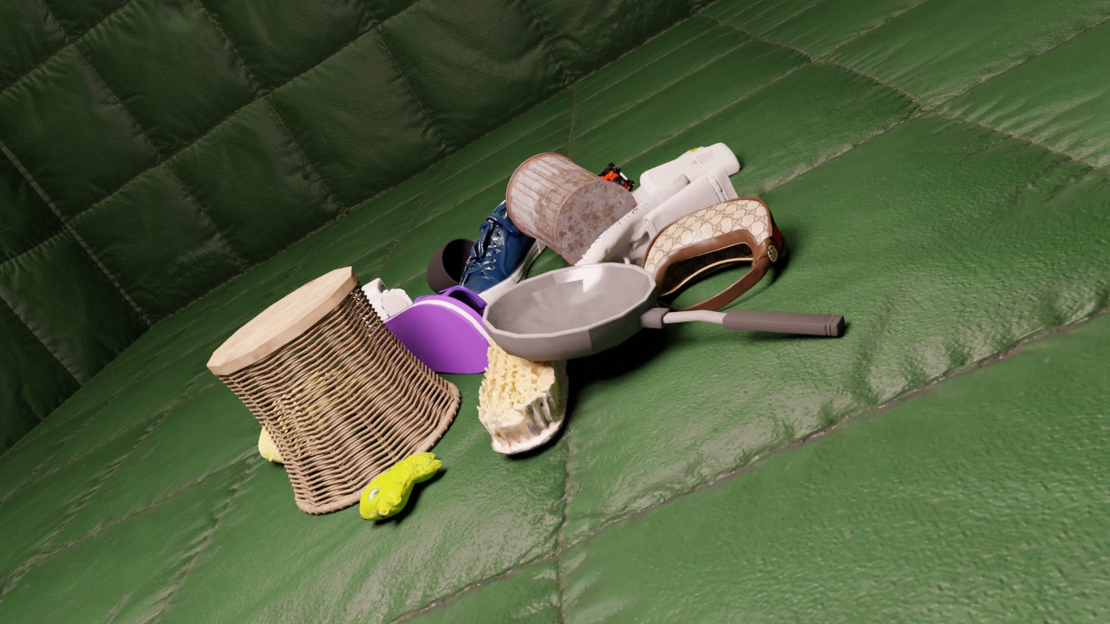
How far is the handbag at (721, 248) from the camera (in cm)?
84.2
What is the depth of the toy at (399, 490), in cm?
79.9
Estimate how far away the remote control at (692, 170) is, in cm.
114.0
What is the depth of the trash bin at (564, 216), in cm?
112.2
